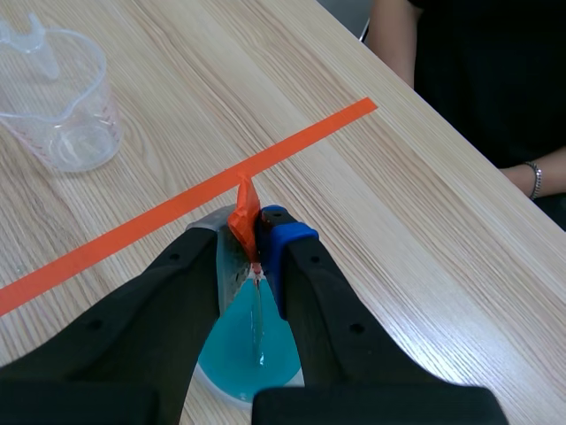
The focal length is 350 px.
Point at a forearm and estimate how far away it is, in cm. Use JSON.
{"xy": [392, 35], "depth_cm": 56.1}
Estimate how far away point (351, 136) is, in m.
0.384
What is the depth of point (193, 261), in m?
0.088
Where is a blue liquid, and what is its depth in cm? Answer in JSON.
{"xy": [226, 360], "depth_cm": 24.7}
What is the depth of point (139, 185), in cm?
31.8
